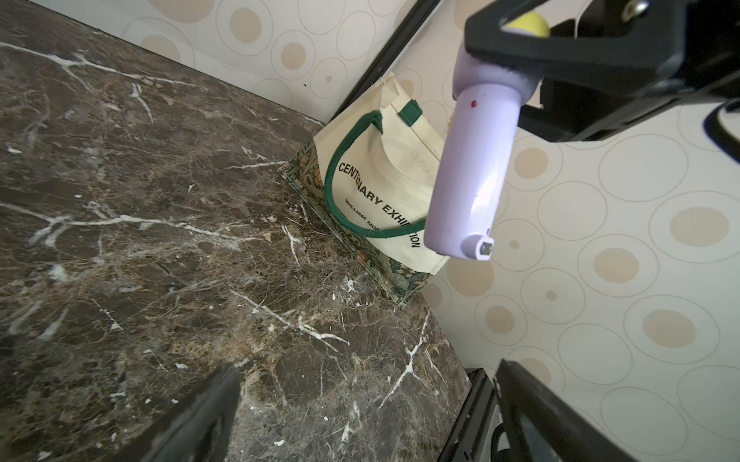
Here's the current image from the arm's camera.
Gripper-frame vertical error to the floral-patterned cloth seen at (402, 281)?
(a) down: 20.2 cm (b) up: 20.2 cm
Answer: (a)
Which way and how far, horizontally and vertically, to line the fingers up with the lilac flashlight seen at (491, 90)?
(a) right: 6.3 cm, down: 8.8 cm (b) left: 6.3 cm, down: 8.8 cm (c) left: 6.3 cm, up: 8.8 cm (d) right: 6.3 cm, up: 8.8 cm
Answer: (d)
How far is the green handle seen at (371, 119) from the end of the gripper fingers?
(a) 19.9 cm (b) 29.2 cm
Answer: (b)
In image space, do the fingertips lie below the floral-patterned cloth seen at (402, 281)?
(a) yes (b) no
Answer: (a)
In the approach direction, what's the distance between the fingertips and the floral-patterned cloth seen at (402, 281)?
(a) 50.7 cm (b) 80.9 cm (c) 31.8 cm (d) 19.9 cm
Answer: (c)
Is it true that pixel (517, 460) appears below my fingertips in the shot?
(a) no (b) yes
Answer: (b)
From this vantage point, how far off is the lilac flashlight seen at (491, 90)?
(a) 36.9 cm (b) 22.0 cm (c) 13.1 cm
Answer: (c)
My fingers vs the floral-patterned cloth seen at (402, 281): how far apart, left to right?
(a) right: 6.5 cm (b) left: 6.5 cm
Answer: (a)
